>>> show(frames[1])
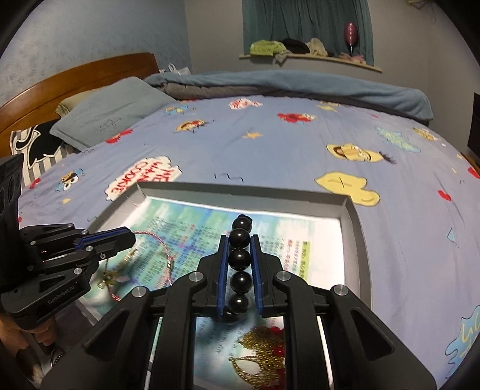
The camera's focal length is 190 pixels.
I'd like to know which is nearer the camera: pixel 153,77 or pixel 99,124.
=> Pixel 99,124.
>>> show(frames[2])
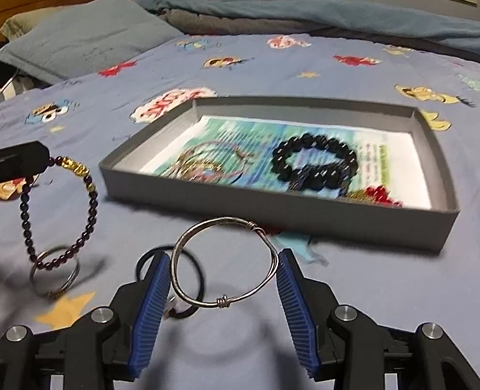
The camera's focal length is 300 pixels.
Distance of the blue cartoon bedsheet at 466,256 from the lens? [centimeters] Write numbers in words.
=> Sixteen centimetres.
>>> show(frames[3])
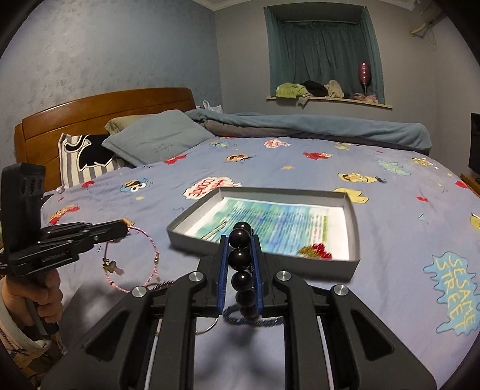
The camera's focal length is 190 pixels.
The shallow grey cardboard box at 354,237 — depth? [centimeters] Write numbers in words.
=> Twenty-two centimetres.
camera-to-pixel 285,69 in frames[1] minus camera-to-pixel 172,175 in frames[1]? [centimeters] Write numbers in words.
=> One hundred thirty-two centimetres.
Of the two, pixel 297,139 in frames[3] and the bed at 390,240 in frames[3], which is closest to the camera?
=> The bed at 390,240 in frames[3].
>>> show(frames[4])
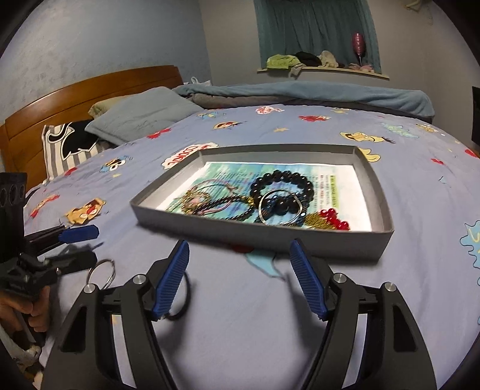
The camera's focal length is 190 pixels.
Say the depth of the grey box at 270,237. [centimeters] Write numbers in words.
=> Fifteen centimetres.
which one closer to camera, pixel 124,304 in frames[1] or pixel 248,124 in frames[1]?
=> Pixel 124,304 in frames[1].
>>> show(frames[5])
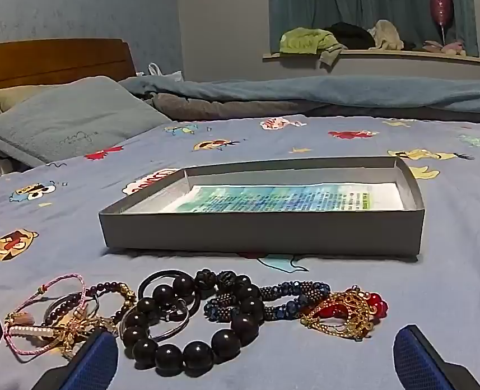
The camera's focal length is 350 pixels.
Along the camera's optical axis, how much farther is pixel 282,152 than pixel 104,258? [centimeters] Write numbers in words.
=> Thirty-seven centimetres.
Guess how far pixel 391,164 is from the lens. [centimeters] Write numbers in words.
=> Thirty-nine centimetres.
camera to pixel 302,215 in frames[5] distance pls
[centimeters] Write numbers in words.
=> Twenty-five centimetres.
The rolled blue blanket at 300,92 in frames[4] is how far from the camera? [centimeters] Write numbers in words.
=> Ninety-two centimetres.
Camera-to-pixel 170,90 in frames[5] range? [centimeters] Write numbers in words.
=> One hundred forty-five centimetres.
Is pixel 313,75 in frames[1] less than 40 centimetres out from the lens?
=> No.
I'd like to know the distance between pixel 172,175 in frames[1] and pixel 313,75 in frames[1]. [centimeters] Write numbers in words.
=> Ninety-one centimetres.
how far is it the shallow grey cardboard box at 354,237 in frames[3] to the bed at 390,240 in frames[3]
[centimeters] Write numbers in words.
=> Eight centimetres.
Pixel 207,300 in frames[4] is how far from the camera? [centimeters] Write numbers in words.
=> Twelve centimetres.
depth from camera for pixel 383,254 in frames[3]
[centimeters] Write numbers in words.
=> Twenty centimetres.
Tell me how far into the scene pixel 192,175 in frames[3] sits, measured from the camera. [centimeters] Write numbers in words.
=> Sixty-four centimetres.
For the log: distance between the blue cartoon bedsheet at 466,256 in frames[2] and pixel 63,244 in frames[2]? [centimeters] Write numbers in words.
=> Thirty-one centimetres.
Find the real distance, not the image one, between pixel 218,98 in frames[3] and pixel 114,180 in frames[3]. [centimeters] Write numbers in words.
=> Two hundred four centimetres.
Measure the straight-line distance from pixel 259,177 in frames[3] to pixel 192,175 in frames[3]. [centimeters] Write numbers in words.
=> Twenty-four centimetres.
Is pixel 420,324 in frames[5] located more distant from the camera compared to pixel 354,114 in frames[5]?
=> No.
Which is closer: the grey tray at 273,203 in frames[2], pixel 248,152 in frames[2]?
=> The grey tray at 273,203 in frames[2].
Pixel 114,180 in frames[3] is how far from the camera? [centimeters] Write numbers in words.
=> Sixty-seven centimetres.
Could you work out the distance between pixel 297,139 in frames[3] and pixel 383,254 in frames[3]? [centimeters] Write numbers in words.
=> One hundred one centimetres.
